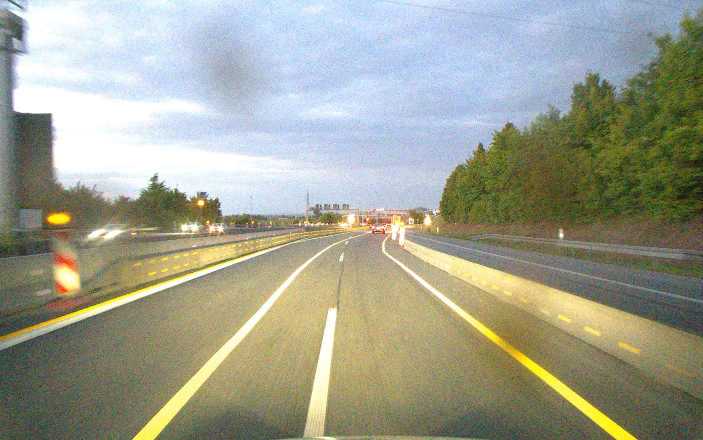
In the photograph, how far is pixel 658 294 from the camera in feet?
43.8

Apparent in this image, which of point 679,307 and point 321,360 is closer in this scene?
point 321,360

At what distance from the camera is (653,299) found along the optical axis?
12.5 meters

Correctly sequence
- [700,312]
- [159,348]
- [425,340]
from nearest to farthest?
[159,348] < [425,340] < [700,312]

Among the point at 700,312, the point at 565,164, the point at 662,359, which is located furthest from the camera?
the point at 565,164

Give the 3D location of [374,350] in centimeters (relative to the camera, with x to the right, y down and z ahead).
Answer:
(20, 153, 711)

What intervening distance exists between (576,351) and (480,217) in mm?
68299

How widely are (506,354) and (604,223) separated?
3434 centimetres

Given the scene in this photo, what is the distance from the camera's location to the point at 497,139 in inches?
2582

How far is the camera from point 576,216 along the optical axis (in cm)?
4205

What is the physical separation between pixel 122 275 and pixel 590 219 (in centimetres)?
3518

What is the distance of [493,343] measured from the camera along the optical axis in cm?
755

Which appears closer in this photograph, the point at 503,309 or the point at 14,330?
the point at 14,330

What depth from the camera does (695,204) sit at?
28.4 meters

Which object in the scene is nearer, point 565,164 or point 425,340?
point 425,340

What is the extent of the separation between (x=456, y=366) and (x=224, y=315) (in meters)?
4.52

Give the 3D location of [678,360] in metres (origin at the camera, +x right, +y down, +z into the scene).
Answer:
(3.09, 1.33, 5.69)

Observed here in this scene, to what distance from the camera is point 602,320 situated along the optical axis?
743 cm

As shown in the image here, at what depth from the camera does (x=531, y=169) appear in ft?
189

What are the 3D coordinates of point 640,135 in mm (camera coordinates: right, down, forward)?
(15215, -4145, 31792)

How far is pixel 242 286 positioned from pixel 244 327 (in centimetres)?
543

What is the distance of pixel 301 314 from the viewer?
389 inches

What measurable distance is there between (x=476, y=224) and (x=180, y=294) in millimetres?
68735
